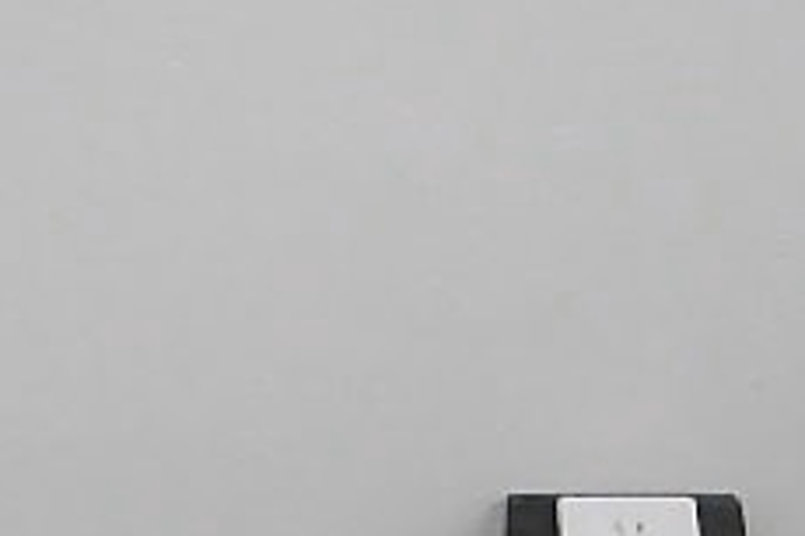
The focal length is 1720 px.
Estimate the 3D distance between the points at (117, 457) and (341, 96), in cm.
26.2
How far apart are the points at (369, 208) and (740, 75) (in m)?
0.223
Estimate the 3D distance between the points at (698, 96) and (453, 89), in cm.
13.9
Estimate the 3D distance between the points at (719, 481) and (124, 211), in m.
0.398
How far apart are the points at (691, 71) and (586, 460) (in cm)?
24.3
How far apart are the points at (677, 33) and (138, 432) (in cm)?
39.6
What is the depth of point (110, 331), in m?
1.030
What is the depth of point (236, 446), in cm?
106.4
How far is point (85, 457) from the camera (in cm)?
106.3
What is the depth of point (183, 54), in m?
0.965
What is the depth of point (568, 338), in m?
1.036
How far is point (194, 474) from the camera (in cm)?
107.3
